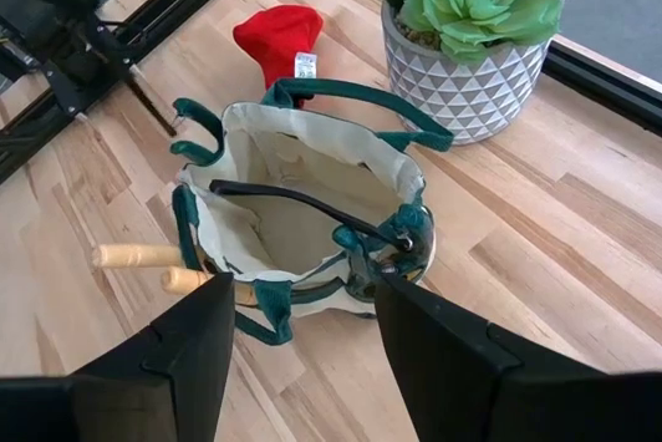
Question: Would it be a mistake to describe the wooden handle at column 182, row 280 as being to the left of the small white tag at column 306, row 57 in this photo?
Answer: no

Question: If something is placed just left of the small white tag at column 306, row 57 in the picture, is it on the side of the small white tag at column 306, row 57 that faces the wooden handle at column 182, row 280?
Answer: yes

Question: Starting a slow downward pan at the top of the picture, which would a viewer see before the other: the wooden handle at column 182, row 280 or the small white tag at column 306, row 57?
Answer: the small white tag

